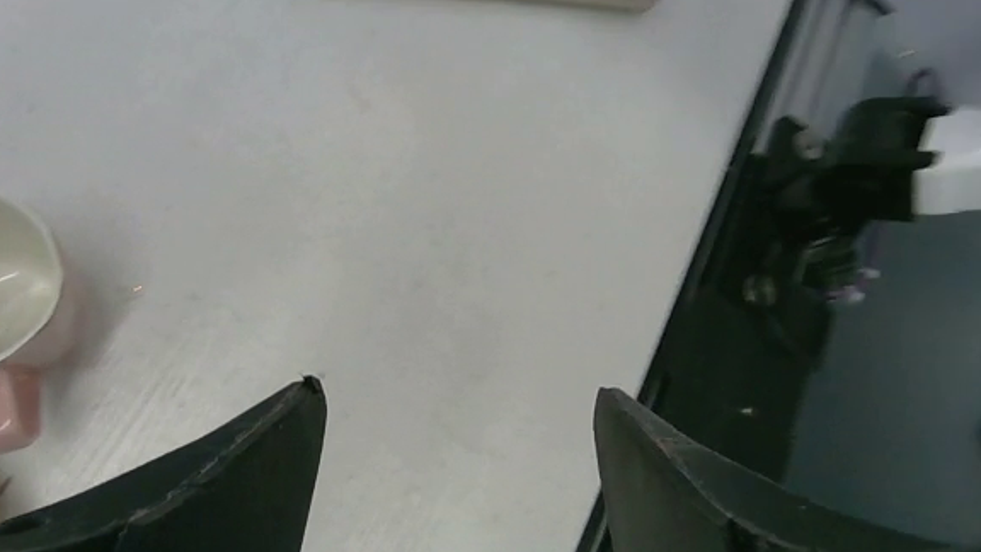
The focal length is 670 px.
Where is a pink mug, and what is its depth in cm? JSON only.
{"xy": [7, 307], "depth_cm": 38.0}
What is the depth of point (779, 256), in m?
0.58
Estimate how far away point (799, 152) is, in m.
0.59
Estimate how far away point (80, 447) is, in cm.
38.3
